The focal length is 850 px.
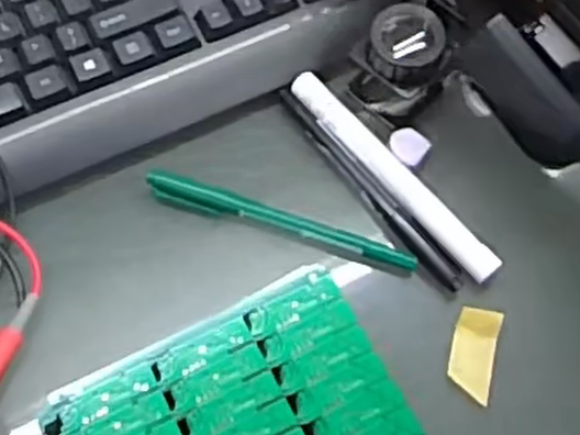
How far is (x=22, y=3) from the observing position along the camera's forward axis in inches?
17.24

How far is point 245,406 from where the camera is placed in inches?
13.64

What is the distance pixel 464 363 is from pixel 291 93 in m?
0.17

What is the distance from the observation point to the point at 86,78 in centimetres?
43.2

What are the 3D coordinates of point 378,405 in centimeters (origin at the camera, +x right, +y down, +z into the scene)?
(3.5, 7.6, 35.0)

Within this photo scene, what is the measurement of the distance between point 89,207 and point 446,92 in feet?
0.67

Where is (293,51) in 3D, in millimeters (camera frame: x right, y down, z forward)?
(2, -91, 461)

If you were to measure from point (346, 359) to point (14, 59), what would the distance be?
22.6 cm

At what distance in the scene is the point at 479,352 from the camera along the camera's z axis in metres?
0.41

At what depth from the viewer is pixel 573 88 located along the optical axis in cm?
39.4

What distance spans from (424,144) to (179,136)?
0.13m

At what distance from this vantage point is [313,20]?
0.46 metres

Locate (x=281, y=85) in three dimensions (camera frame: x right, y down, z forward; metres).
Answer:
(-0.005, -0.072, 0.462)

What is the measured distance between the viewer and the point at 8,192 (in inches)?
16.47

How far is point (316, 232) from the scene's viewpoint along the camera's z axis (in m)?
0.43

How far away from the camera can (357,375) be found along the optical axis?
1.165ft

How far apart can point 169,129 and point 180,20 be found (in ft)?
0.19

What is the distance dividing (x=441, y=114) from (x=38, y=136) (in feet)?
0.71
